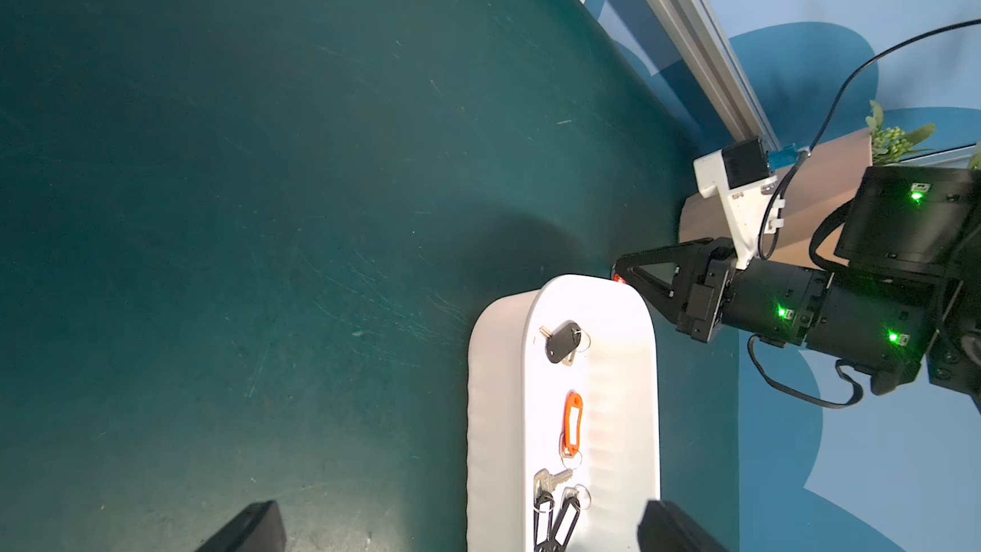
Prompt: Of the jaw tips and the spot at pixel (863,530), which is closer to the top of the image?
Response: The jaw tips

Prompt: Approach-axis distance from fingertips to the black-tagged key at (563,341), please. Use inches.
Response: 8 inches

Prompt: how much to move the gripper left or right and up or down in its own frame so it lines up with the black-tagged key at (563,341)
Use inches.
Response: Right 3 inches; down 4 inches

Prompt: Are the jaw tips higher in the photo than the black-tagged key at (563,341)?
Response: No

